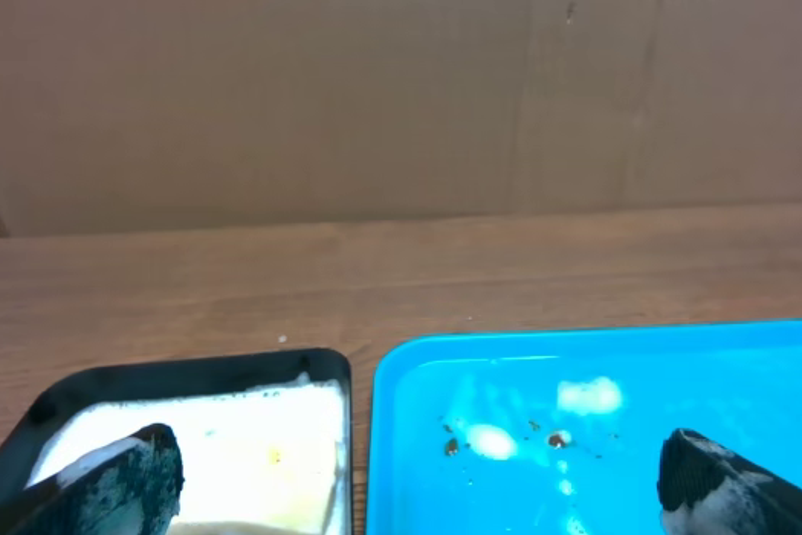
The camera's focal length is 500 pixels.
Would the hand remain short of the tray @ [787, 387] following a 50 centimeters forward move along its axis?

nope

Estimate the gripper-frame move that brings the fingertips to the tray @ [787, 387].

right: 25.6 centimeters; down: 14.8 centimeters; forward: 20.4 centimeters

